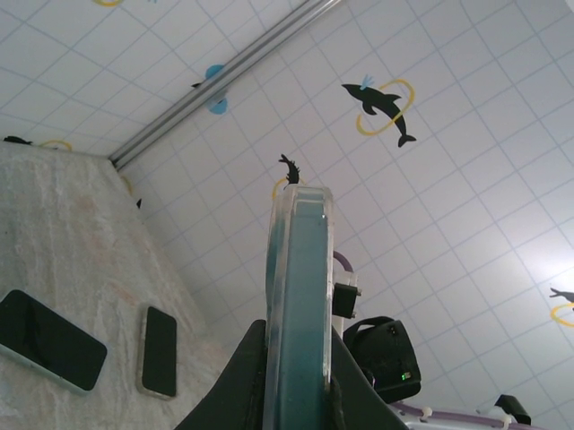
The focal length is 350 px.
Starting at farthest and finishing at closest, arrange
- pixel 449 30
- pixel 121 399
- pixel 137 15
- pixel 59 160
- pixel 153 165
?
pixel 153 165 > pixel 449 30 > pixel 59 160 > pixel 137 15 > pixel 121 399

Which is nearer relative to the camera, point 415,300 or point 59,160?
point 59,160

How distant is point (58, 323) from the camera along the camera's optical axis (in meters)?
0.44

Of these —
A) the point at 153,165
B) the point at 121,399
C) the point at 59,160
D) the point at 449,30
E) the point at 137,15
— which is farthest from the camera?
the point at 153,165

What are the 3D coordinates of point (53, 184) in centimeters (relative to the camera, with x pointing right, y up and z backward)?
(-39.1, 5.3, -58.5)

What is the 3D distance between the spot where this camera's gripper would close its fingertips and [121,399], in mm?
487

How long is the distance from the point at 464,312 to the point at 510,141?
36.1 centimetres

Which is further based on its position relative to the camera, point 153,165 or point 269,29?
point 153,165

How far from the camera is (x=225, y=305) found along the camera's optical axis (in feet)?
2.70

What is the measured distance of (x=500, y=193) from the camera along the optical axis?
0.70 m

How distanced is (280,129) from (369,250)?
328 mm

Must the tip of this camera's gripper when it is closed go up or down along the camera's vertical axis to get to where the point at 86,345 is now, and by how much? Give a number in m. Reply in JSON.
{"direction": "down", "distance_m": 0.137}

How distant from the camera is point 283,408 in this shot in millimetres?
64

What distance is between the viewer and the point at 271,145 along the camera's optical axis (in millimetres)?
782

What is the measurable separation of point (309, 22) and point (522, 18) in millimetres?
415

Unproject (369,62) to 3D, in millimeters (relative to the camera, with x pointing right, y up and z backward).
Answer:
(176, 324, -732)

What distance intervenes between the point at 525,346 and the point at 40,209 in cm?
92.9

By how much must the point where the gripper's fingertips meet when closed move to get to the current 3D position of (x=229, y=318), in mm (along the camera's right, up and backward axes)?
(-134, -205, -726)

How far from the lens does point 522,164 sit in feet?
2.28

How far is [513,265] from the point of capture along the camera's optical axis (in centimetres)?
70.9

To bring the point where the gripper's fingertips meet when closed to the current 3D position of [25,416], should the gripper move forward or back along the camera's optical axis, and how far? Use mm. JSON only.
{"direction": "forward", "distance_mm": 269}

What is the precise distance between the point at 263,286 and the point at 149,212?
0.33 m

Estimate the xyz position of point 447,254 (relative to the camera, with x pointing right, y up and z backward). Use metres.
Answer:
(0.338, -0.080, -0.730)

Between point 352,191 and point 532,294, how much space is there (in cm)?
41.8

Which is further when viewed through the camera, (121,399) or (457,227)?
(457,227)

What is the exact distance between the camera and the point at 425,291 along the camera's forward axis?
742mm

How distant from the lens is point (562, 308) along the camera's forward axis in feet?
2.29
